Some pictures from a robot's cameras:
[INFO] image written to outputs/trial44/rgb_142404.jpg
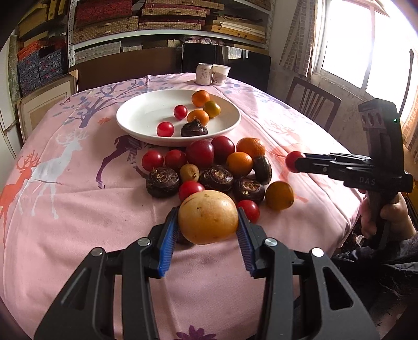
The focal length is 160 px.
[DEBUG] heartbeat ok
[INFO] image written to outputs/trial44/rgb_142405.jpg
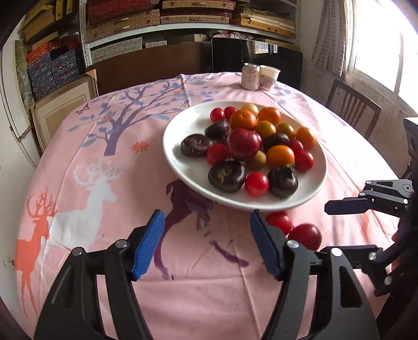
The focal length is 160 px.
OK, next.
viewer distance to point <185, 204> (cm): 19
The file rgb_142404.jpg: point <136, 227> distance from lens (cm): 16
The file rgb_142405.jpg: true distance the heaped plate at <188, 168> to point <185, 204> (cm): 5
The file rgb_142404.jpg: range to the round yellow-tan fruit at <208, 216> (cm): 10
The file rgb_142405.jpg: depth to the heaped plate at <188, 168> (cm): 21
